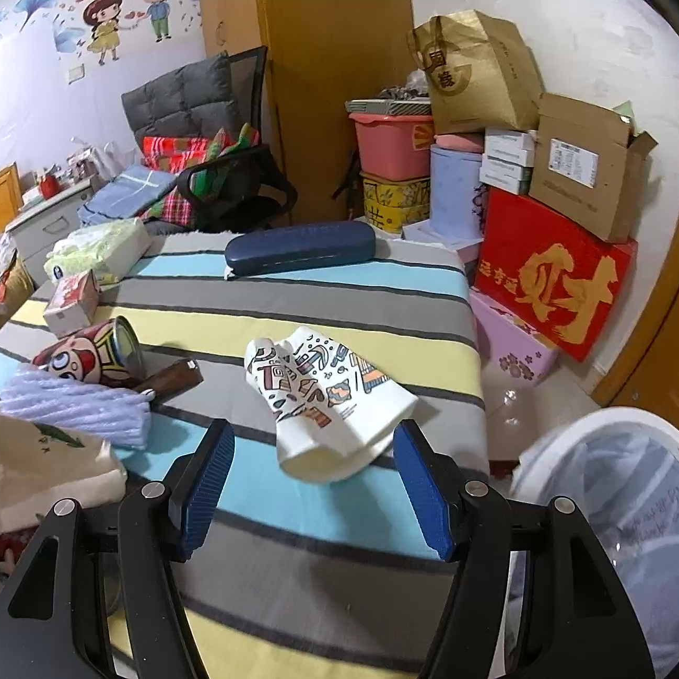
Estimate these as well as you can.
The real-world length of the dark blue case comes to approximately 14.5 cm.
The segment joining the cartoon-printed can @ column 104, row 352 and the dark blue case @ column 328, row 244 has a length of 21.2 cm.
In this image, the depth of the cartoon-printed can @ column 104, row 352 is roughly 18.0 cm.
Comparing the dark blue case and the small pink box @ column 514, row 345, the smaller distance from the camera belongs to the dark blue case.
